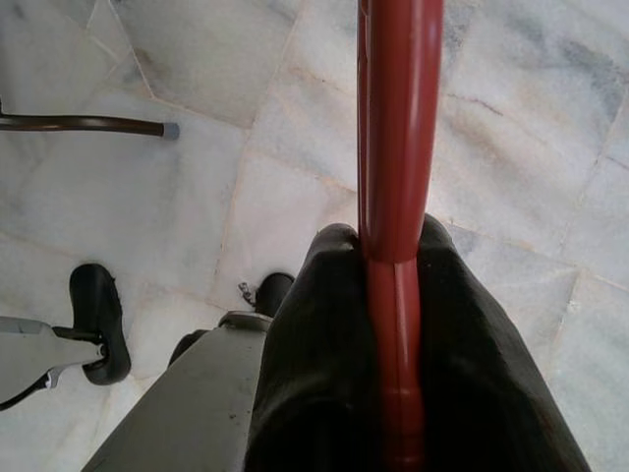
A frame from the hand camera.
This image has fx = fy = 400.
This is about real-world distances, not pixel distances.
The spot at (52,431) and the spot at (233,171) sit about 0.511 m from each other.
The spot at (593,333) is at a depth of 0.655 m.
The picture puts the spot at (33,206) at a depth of 0.642 m.
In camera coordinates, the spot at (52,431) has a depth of 0.637 m.
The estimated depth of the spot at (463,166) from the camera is 0.653 m.
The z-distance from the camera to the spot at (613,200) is 0.659 m.
